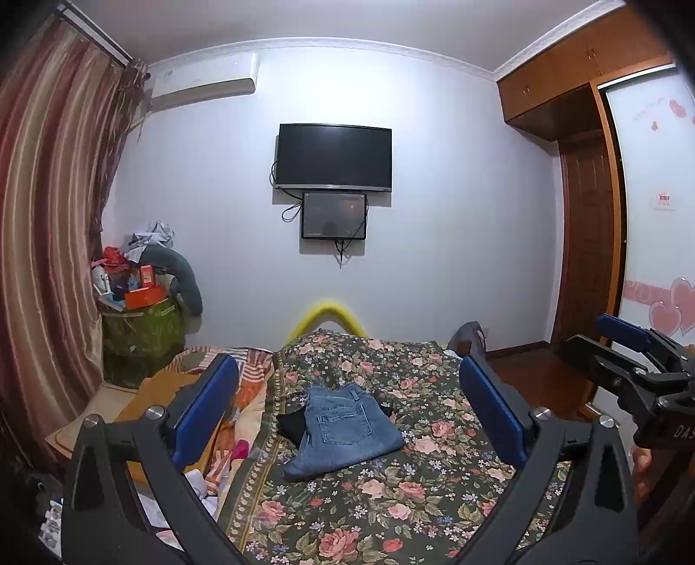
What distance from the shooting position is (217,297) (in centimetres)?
162.7

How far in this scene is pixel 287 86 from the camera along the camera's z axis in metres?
1.466

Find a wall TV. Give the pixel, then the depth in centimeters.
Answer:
(333, 157), 153.7 centimeters

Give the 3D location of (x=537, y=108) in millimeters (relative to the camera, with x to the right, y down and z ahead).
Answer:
(1392, -1269, 1276)

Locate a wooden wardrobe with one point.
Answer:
(582,217)

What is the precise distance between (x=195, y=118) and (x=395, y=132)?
1443mm

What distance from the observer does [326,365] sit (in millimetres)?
864

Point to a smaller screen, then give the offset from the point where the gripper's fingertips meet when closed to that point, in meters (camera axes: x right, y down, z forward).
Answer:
(333,216), offset (-0.090, -0.422, 1.456)

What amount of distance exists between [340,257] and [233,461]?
1.401 meters

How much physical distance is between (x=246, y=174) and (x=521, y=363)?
259.2 centimetres

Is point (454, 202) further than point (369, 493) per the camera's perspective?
Yes

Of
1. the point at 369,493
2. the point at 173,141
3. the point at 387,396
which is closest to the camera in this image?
the point at 369,493

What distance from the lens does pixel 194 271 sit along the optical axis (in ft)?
5.178

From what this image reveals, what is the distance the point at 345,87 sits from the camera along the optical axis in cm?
151.7

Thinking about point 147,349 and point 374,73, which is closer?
point 147,349

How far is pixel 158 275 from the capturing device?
1.330 meters

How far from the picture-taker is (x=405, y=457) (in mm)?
431

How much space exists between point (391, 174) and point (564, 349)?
2169 mm

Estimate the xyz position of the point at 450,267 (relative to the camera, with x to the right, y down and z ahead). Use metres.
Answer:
(0.733, -0.097, 1.826)

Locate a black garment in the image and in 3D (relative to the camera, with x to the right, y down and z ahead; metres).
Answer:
(292, 424), at (-0.142, 0.364, 0.595)

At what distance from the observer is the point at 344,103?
5.054 ft
